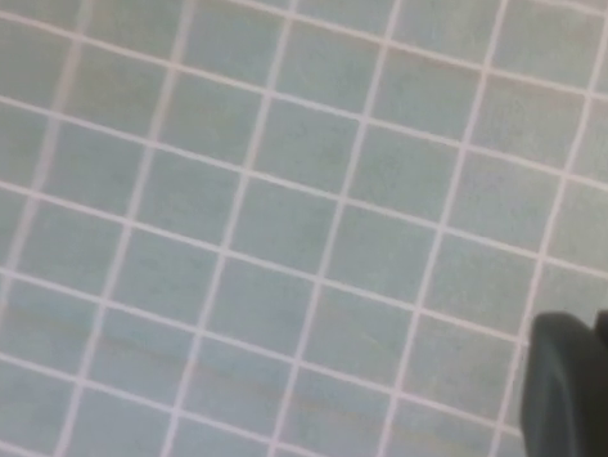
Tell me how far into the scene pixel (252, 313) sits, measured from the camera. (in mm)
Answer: about 383mm
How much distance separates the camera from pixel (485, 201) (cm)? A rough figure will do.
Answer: about 38cm
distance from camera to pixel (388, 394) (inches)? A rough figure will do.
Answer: about 15in
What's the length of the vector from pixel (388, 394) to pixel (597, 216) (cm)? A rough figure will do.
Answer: about 13cm
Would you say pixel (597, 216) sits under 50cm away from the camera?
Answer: yep
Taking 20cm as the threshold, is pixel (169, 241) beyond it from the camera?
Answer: yep
